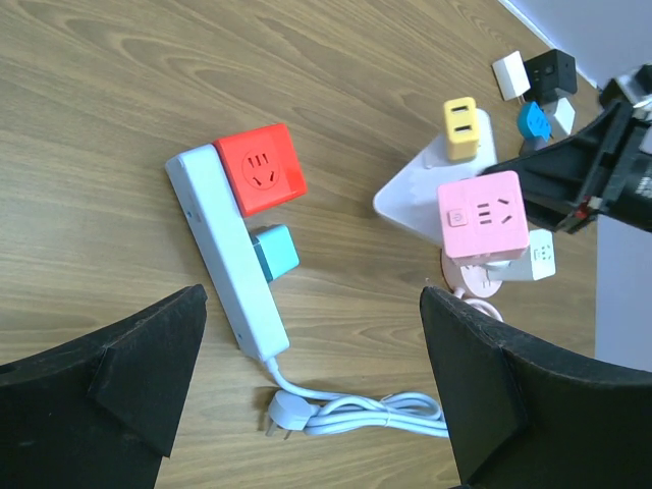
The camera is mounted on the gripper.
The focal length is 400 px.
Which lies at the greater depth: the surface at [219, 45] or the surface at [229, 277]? the surface at [219, 45]
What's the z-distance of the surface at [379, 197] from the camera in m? It's roughly 0.367 m from the lens.
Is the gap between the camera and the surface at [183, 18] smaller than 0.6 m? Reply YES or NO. YES
